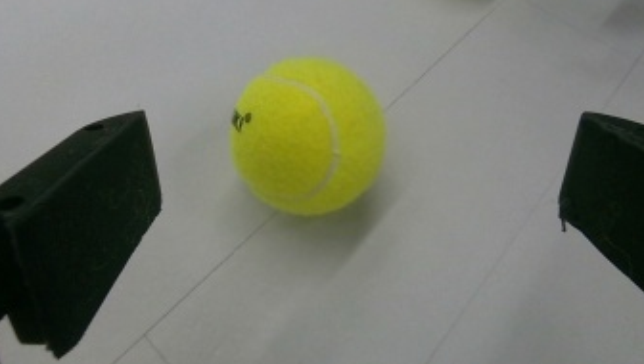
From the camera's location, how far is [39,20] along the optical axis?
25.4cm

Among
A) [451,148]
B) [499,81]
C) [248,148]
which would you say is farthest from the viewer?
[499,81]

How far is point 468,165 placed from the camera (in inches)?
8.48

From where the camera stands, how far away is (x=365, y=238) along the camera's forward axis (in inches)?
7.65

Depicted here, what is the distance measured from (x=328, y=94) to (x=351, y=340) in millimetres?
100

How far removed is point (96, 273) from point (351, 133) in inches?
4.03

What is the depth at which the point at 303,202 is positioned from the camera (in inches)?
6.43

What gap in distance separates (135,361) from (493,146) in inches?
7.71

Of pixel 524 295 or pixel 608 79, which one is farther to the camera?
pixel 608 79

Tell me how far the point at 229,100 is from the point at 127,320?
0.119 meters

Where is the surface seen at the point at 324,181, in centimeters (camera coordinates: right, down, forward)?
(0.1, -0.1, 15.7)

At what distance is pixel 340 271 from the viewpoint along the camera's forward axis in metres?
0.186

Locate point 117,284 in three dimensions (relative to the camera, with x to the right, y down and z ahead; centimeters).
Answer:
(-8.6, 4.3, 18.0)

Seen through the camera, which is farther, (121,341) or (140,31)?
(140,31)

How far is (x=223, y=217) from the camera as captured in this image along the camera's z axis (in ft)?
0.645

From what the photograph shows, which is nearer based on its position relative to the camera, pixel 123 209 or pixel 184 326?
pixel 123 209

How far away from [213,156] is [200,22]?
101 millimetres

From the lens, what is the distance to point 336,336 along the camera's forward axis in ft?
0.569

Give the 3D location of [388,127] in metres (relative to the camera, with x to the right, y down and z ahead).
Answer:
(0.036, -0.030, 0.225)

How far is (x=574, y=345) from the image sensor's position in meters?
0.175

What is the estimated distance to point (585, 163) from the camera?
0.266 feet

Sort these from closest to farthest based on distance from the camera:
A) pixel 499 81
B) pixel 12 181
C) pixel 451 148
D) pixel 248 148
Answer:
pixel 12 181
pixel 248 148
pixel 451 148
pixel 499 81

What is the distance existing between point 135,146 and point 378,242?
0.132m
